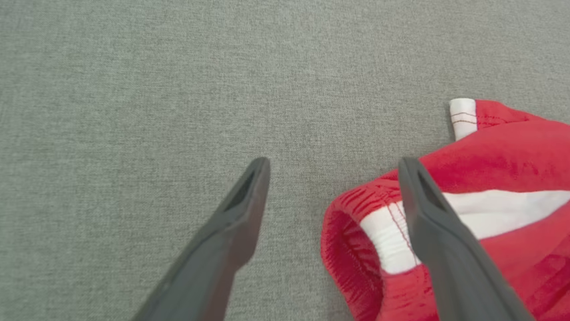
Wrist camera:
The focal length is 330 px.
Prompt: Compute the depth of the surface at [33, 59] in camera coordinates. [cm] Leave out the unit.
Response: 18.0

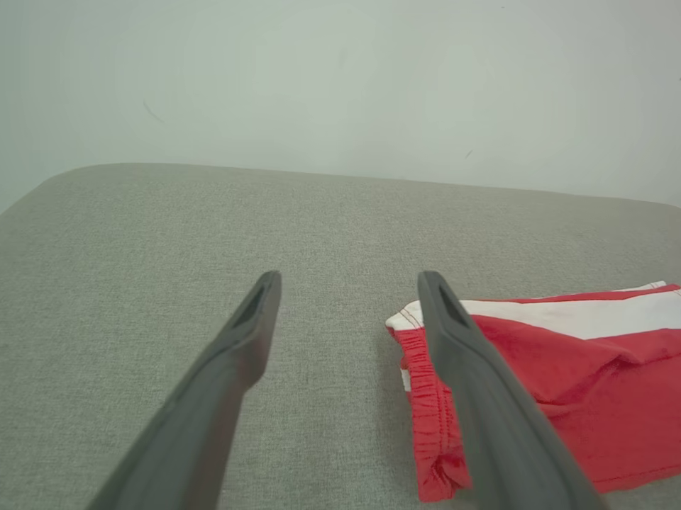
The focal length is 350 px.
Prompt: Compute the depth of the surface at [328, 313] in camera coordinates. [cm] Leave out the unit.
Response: 26.8

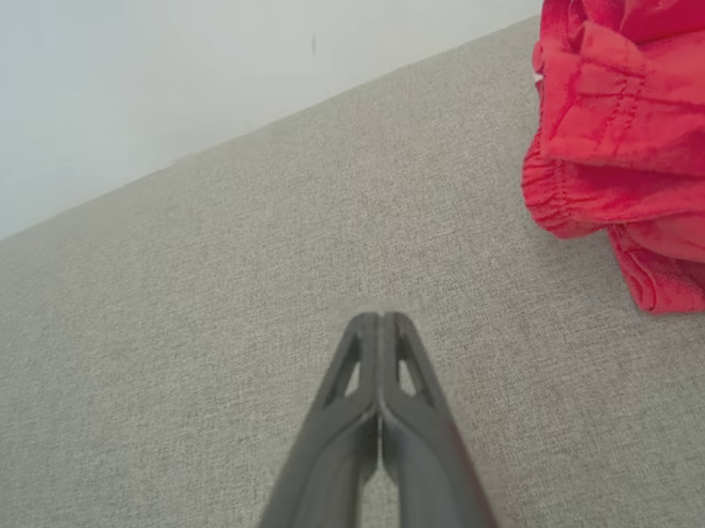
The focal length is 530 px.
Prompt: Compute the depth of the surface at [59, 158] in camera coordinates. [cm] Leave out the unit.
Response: 65.5

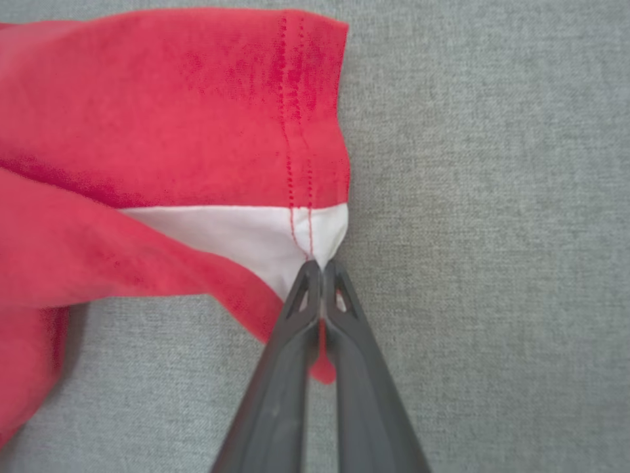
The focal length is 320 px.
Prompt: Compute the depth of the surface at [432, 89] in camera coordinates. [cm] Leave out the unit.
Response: 10.3

